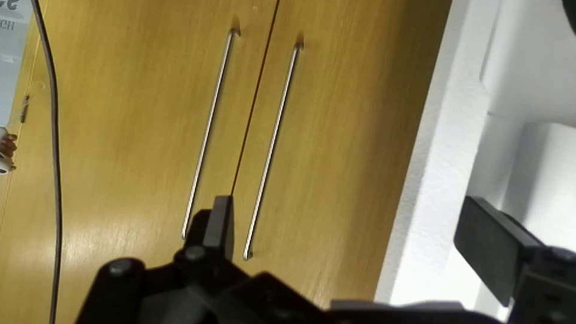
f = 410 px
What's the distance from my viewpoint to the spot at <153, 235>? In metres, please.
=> 1.293 m.
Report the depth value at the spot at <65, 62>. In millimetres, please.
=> 1358 mm.
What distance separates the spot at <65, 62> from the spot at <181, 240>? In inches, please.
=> 29.0 in.
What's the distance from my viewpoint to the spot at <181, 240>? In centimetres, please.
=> 127.3 cm.
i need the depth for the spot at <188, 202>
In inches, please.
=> 49.9 in.
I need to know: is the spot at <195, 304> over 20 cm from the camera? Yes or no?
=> No.
